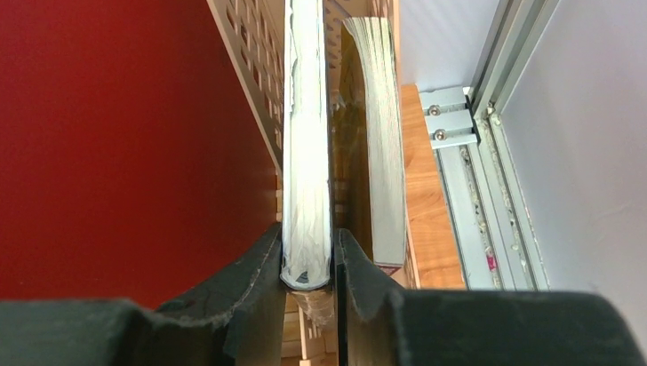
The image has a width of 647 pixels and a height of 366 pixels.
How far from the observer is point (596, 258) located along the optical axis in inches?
10.77

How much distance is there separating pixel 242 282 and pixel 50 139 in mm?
69

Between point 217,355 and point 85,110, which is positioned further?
point 85,110

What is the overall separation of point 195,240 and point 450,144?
29.8 cm

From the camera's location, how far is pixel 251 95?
21.2cm

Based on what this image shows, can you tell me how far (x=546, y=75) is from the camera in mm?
317

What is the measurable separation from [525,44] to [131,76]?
0.315 meters

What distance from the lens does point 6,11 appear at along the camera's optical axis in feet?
0.310

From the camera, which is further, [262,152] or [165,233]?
[262,152]

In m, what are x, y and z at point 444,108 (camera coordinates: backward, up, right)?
(-0.419, 0.082, 0.134)

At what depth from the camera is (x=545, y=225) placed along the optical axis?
0.348 metres

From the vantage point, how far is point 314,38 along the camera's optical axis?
13.4 cm

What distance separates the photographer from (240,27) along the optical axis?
0.676 ft

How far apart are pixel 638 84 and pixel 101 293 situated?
28.1 cm

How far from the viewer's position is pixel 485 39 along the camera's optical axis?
1.166ft

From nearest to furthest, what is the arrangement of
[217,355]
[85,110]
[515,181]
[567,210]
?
[217,355]
[85,110]
[567,210]
[515,181]

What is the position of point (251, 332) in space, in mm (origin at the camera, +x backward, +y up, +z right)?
(-84, -33, -16)

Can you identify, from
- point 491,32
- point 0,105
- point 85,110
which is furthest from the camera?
point 491,32

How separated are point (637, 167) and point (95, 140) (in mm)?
277

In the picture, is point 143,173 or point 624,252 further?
point 624,252

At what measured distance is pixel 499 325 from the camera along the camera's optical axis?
0.032 meters

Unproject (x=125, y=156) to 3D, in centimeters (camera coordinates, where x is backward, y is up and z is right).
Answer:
(-13.9, 1.0, -7.2)
